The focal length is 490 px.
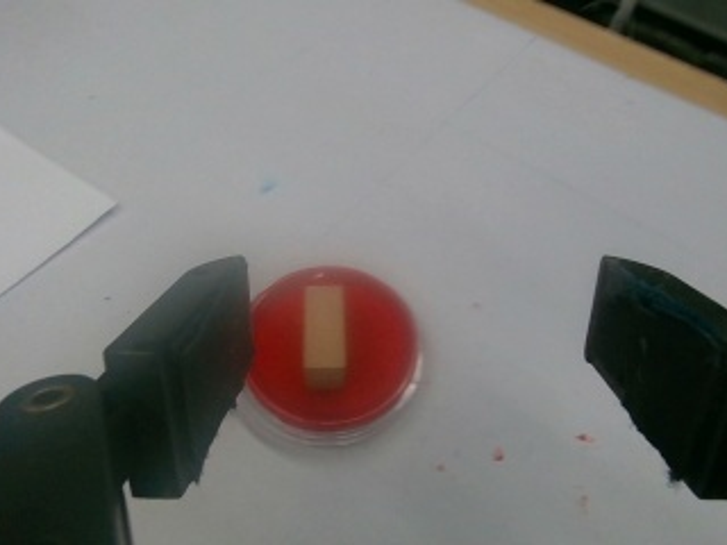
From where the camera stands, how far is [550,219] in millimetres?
278

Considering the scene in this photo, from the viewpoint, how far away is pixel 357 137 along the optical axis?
0.303 metres

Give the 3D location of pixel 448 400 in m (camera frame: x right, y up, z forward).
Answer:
(0.037, -0.055, 0.211)

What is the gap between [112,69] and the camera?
32.1 centimetres

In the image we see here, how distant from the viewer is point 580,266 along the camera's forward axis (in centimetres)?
26.0

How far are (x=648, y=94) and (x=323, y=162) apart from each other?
10.02 inches

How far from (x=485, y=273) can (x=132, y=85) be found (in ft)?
0.809

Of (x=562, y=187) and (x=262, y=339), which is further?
(x=562, y=187)

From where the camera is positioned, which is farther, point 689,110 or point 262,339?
point 689,110

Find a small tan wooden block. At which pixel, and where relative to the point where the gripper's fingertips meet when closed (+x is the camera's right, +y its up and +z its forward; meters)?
(323, 337), offset (-0.027, -0.015, 0.069)

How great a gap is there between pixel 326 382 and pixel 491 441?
0.076m

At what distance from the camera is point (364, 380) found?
197 millimetres

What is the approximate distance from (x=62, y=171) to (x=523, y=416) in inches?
10.38

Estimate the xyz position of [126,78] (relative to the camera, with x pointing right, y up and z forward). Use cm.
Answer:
(-15.0, 12.3, 31.7)

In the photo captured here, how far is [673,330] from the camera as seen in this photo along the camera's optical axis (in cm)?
7.6

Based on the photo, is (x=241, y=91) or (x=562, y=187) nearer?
(x=562, y=187)

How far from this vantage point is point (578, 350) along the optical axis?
231 mm

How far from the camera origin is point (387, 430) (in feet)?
0.662
